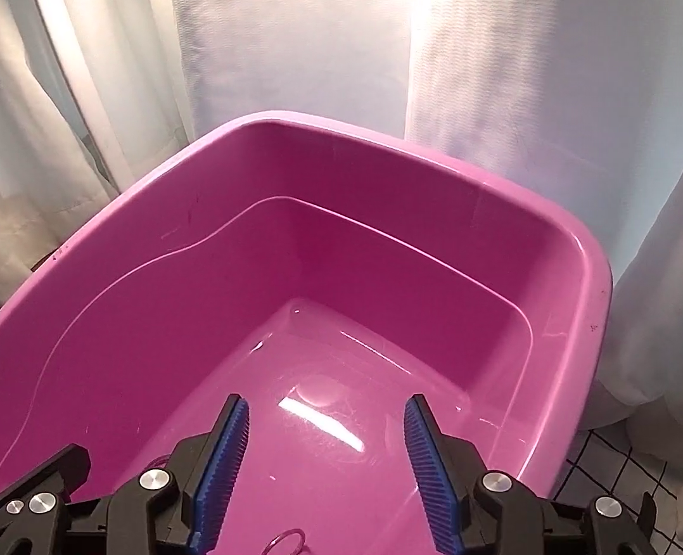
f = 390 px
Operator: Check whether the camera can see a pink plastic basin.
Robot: yes
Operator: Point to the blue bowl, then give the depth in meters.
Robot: not in the image
